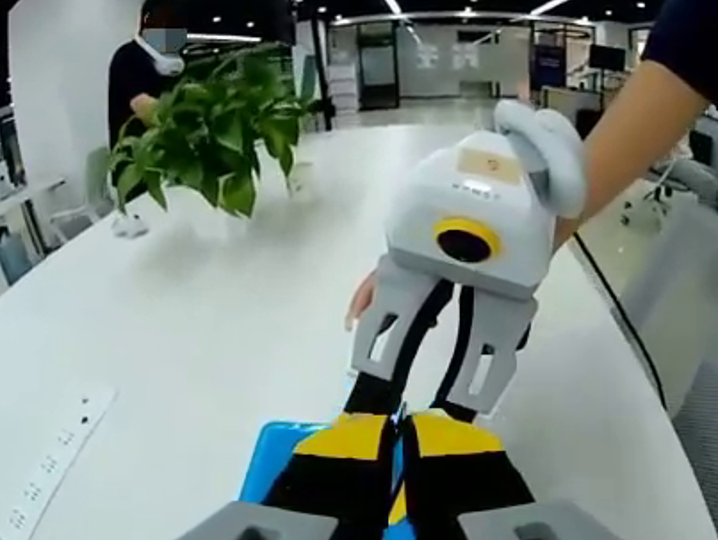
Seen from the camera, which is farther off, the spot at 407,400 or the spot at 530,417?
A) the spot at 407,400 B) the spot at 530,417
=> A)
The spot at 171,291 closer than the spot at 560,77?
A) No B) Yes
=> B)
Please compare the spot at 335,327 and the spot at 278,72 and say which is nearer to the camera.
A) the spot at 335,327 B) the spot at 278,72
=> A)
Give me the direct distance from the spot at 560,77 to the spot at 335,327.
A) 3.982 meters B) 2.626 meters C) 6.038 meters
=> C)
